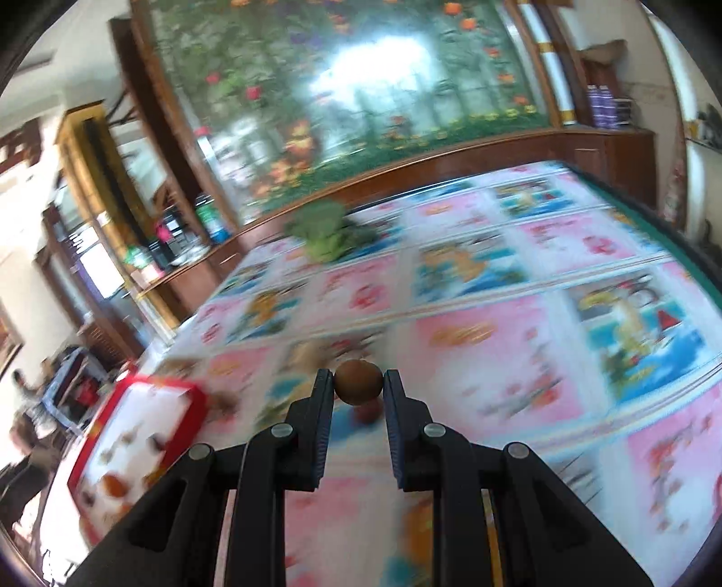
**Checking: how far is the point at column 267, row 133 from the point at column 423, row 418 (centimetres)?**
About 147.0 cm

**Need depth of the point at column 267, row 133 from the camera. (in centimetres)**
About 114.9 cm

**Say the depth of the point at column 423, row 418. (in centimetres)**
About 8.7 cm

